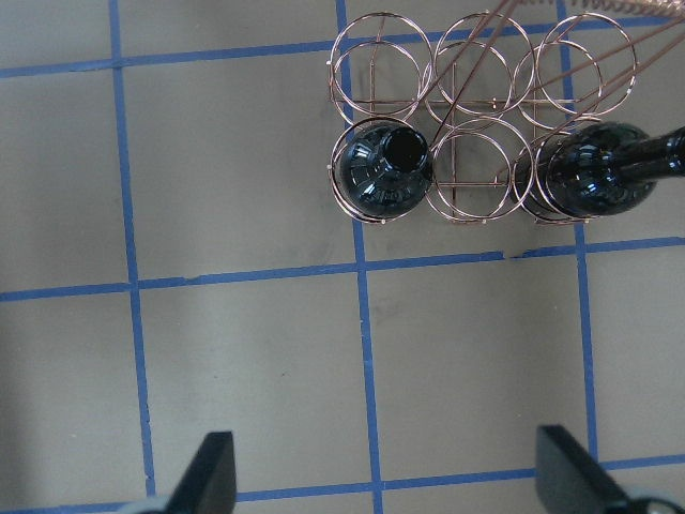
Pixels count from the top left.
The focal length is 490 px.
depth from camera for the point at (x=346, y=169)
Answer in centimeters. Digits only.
37.3
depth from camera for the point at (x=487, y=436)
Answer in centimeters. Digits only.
53.7
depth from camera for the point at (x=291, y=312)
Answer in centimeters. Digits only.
53.4
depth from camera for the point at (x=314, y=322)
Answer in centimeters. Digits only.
53.4
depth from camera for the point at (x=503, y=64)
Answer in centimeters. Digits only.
52.9
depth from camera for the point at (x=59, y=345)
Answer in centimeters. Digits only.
53.2
